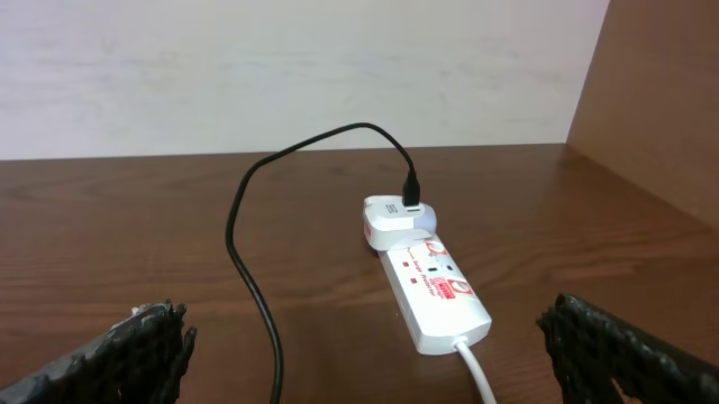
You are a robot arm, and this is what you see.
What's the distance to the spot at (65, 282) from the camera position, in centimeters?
It's roughly 33.6 centimeters from the lens.
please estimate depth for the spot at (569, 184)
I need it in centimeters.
Around 54.9 centimeters.
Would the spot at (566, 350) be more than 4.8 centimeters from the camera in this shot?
yes
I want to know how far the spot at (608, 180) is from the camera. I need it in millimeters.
Depth: 567 millimeters.
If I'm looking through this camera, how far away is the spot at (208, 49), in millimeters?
512 millimeters.
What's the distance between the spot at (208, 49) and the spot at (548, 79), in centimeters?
Roughly 55.6 centimeters.
